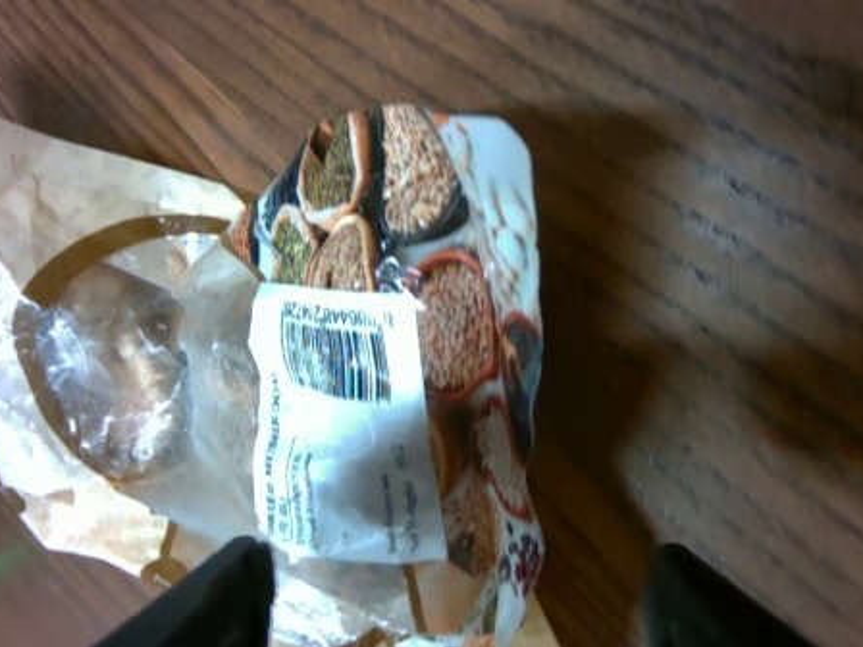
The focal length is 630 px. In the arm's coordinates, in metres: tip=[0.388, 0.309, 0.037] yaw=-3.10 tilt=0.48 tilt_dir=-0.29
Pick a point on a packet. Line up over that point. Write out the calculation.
Packet: at (130, 343)
Spot straight below the gripper: (490, 551)
Offset right in the picture ≈ -0.096 m
Offset up in the picture ≈ 0.020 m
Picture right, in the arm's axes = (cos(yaw), sin(yaw)) = (cos(-3.10), sin(-3.10)) = (-0.999, -0.042)
Picture up, in the arm's axes = (-sin(yaw), cos(yaw)) = (0.042, -0.999)
Move = offset right × picture right + offset up × picture up = -0.096 × (-0.999, -0.042) + 0.020 × (0.042, -0.999) = (0.097, -0.016) m
Target = tip + move = (0.388, 0.309) + (0.097, -0.016) = (0.485, 0.293) m
Length of the move = √(0.097² + (-0.016)²) = 0.098 m
Lined up before moving (within 0.02 m)? 0.098 ≥ 0.02, so no
